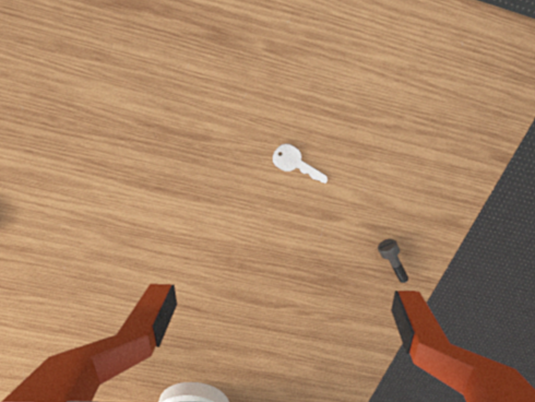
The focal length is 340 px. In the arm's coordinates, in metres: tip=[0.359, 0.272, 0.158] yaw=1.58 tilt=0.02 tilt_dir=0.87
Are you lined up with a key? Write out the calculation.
Key: at (295, 161)
Going straight down, the gripper lands at: (284, 163)
Error right in the image ~ 0.008 m
Error up in the image ~ 0.003 m
Image right, in the arm's axes = (cos(yaw), sin(yaw)) = (cos(1.58), sin(1.58)) = (-0.009, 1.000)
Image up, in the arm's axes = (-sin(yaw), cos(yaw)) = (-1.000, -0.009)
Move = error right * image right + error up * image up = 0.008 * (-0.009, 1.000) + 0.003 * (-1.000, -0.009) = (-0.003, 0.008) m
Goal = tip + move = (0.359, 0.272) + (-0.003, 0.008) = (0.356, 0.280) m
Length of the move = sqrt((-0.003)**2 + 0.008**2) = 0.009 m
Lined up (within 0.02 m)? 0.009 < 0.02, so yes
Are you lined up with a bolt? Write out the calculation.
Bolt: at (391, 252)
Going straight down, the gripper lands at: (284, 163)
Error right in the image ~ 0.099 m
Error up in the image ~ -0.079 m
Image right, in the arm's axes = (cos(yaw), sin(yaw)) = (cos(1.58), sin(1.58)) = (-0.009, 1.000)
Image up, in the arm's axes = (-sin(yaw), cos(yaw)) = (-1.000, -0.009)
Move = error right * image right + error up * image up = 0.099 * (-0.009, 1.000) + (-0.079) * (-1.000, -0.009) = (0.078, 0.100) m
Goal = tip + move = (0.359, 0.272) + (0.078, 0.100) = (0.437, 0.372) m
Length of the move = sqrt(0.078**2 + 0.100**2) = 0.127 m
Lined up (within 0.02 m)? 0.127 >= 0.02, so no
